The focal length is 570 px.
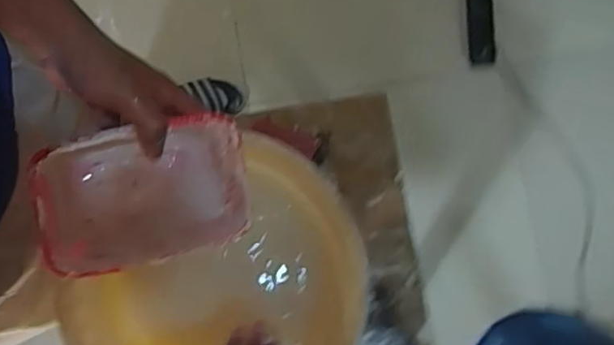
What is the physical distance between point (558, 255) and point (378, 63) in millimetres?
608

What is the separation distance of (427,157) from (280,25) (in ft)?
1.595

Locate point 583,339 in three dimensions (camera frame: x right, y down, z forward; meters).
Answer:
(0.572, 0.352, 1.352)

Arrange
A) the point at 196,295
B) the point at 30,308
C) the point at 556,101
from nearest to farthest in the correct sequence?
the point at 30,308 < the point at 196,295 < the point at 556,101

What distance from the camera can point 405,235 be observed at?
0.945 metres

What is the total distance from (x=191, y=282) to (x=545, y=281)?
2.986ft

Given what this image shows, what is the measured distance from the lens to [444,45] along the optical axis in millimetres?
1430

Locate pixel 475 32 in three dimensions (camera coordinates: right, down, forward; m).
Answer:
(0.391, -0.335, 1.446)

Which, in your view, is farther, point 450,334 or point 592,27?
point 592,27

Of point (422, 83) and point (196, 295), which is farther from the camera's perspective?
point (422, 83)

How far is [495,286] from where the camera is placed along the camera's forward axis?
1.437m

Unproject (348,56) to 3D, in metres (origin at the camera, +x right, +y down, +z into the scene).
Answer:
(0.094, -0.287, 1.439)

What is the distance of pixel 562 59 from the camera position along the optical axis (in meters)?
1.543

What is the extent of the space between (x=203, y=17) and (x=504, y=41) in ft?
2.475

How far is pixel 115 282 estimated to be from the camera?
2.252 ft

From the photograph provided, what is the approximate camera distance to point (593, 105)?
1.537 m

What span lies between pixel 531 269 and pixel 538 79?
0.468 meters

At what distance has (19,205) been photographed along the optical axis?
534mm

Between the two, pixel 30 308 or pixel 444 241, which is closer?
pixel 30 308

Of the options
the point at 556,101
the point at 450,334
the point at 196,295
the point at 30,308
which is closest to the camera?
the point at 30,308

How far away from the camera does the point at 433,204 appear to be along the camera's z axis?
1416 mm

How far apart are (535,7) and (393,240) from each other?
34.95 inches

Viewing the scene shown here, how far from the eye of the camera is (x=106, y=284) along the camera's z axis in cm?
66.4
